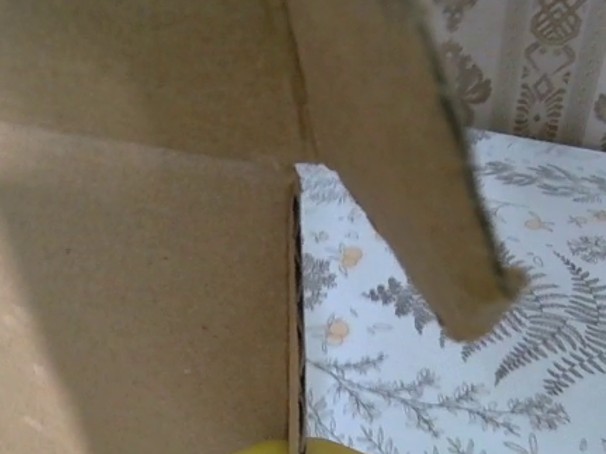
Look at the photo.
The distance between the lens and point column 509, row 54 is 40.5cm.
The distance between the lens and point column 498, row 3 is 39.1cm.
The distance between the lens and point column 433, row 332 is 27.1cm.
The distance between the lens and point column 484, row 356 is 25.6cm.
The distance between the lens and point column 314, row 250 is 33.1cm.
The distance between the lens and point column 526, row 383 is 24.3cm.
